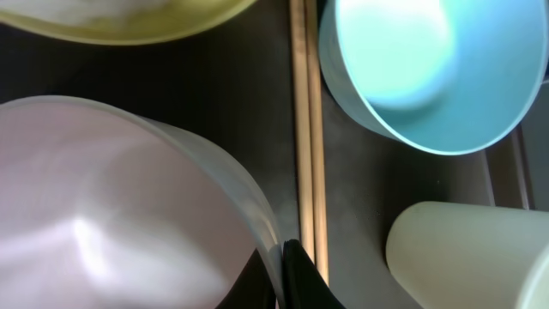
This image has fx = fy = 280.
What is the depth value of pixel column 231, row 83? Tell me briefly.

About 15.0 centimeters.

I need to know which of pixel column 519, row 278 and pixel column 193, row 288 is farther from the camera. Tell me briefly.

It's pixel column 193, row 288.

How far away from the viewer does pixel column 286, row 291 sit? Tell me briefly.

6.9 centimeters or so.

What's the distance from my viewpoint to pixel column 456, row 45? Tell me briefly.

I'd say 17.2 centimeters.

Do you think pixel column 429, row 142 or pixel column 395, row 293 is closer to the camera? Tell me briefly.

Pixel column 429, row 142 is nearer the lens.

